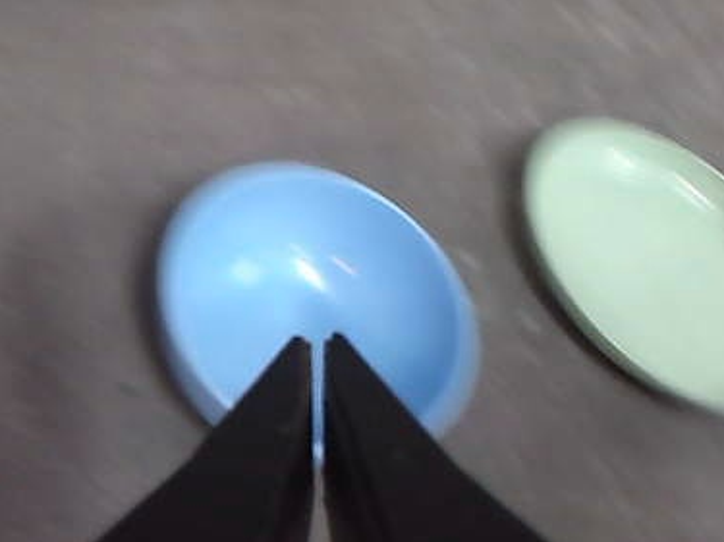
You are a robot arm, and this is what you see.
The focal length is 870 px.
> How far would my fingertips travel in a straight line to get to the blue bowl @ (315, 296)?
0.288 meters
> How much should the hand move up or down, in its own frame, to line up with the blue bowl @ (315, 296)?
0.135 meters down
